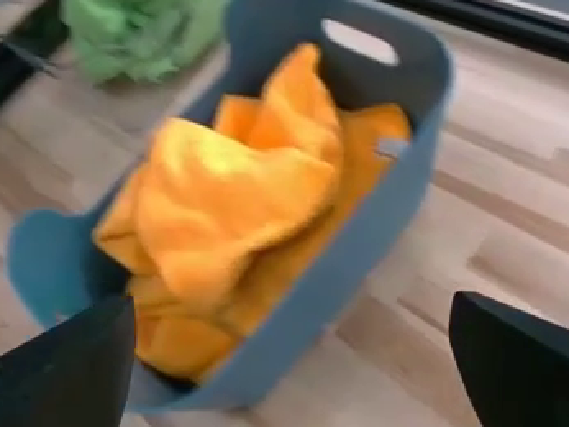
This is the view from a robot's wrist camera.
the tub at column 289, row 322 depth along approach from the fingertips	6.2 inches
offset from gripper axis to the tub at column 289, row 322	right 0.4 inches, then down 3.8 inches
